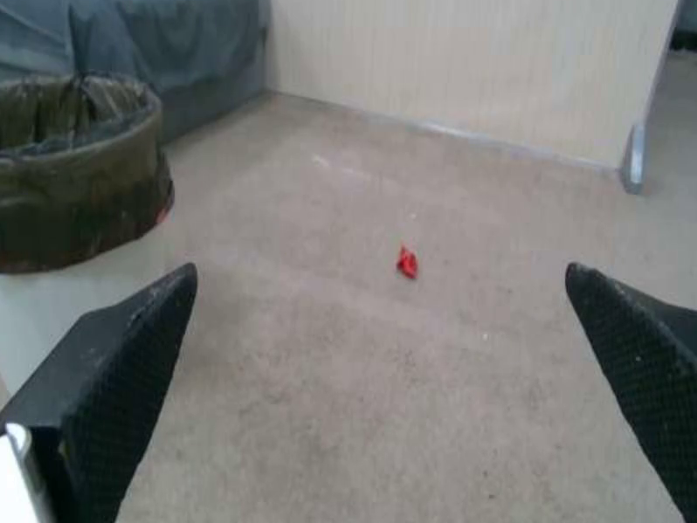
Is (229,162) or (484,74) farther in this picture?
(484,74)

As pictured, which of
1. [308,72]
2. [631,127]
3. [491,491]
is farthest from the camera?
[308,72]

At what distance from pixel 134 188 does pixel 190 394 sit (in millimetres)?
207

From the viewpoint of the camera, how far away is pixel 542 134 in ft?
4.426

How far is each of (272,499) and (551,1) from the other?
125.2 centimetres

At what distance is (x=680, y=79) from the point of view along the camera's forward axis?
2483 millimetres

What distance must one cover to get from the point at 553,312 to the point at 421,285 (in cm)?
22.5

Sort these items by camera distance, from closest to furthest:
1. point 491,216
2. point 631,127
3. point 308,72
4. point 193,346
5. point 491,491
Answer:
point 491,491, point 193,346, point 491,216, point 631,127, point 308,72

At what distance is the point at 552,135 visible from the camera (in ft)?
4.394

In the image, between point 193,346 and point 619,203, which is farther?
point 619,203

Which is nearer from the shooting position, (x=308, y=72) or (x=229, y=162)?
(x=229, y=162)

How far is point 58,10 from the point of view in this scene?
0.827 metres

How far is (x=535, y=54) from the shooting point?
127.0 cm

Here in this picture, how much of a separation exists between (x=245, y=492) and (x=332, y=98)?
1285 millimetres

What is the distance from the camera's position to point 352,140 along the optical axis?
1.257 metres

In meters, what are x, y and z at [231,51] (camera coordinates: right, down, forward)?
(-0.363, -0.485, 1.288)

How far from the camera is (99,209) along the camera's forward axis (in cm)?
42.1

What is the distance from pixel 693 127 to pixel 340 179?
1.589m

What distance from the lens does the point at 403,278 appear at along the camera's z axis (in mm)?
762

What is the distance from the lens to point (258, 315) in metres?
0.657

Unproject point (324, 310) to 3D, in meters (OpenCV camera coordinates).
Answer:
(-0.040, 0.059, 0.681)

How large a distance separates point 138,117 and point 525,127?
4.030 ft

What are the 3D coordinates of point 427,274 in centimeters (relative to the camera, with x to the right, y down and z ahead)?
(14.3, 1.8, 78.3)
